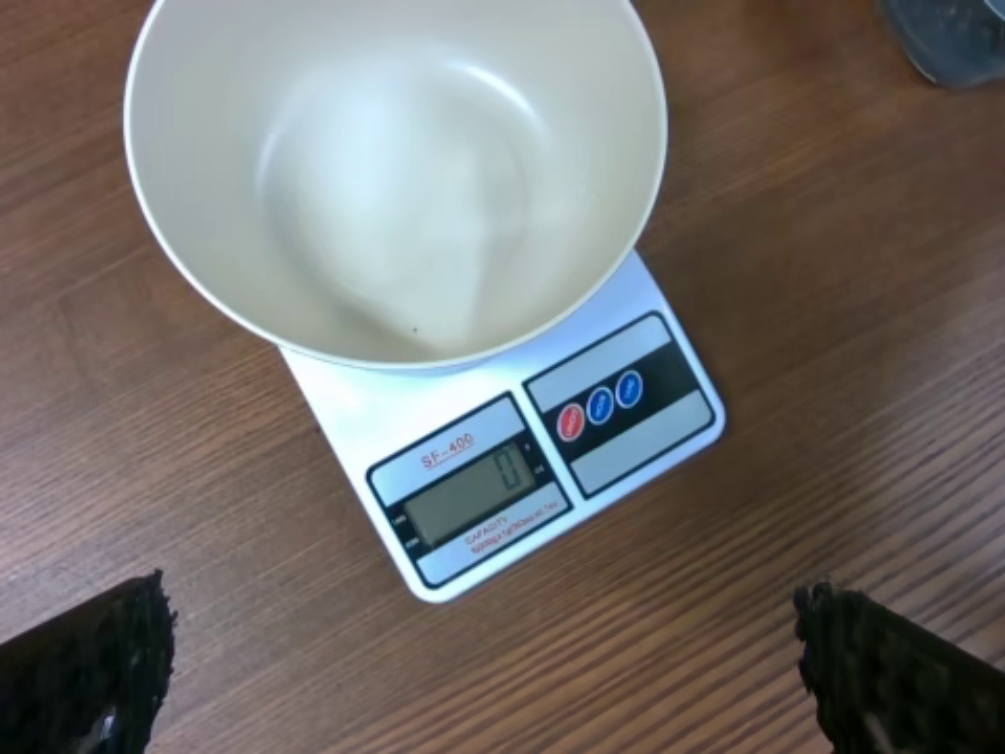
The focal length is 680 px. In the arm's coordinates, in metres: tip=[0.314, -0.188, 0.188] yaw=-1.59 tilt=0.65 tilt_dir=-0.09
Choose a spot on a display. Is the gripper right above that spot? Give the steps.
Display: pixel (493, 480)
Where the gripper would land: (472, 547)
Gap right in the image ~ 0.008 m
Gap up in the image ~ 0.026 m
Image right, in the arm's axes = (cos(yaw), sin(yaw)) = (cos(-1.59), sin(-1.59)) = (-0.019, -1.000)
Image up, in the arm's axes = (-sin(yaw), cos(yaw)) = (1.000, -0.019)
Move = gap right * image right + gap up * image up = 0.008 * (-0.019, -1.000) + 0.026 * (1.000, -0.019) = (0.026, -0.008) m
New position = tip + move = (0.314, -0.188) + (0.026, -0.008) = (0.340, -0.196) m
Distance to move = sqrt(0.026**2 + (-0.008)**2) = 0.027 m
Lined up (within 0.02 m)? 0.027 >= 0.02, so no
